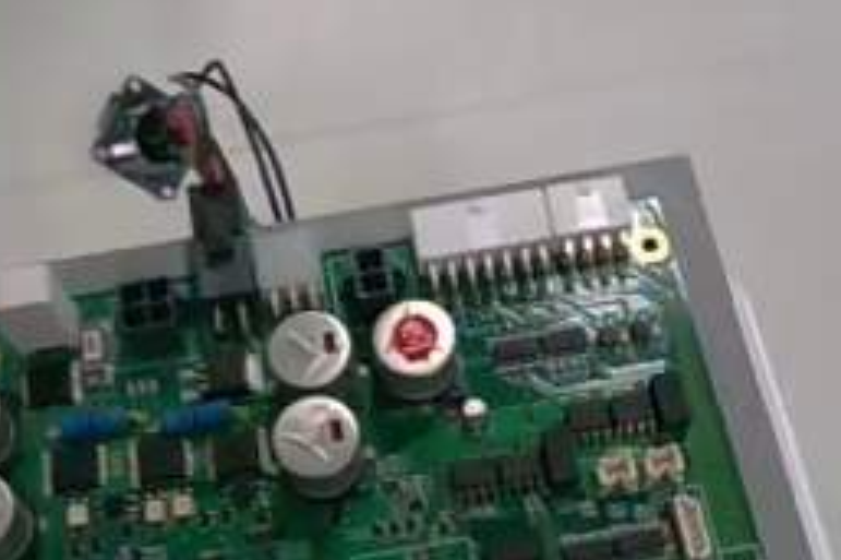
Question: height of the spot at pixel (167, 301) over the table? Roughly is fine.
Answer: 6 inches

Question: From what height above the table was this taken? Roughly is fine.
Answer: 16 inches

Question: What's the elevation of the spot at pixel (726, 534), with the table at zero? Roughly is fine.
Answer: 6 inches

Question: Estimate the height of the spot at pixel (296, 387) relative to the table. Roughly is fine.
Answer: 6 inches

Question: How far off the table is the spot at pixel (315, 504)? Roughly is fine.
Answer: 6 inches

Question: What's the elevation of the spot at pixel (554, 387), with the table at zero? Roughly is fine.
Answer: 6 inches

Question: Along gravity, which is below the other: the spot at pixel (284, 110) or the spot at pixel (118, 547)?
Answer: the spot at pixel (284, 110)

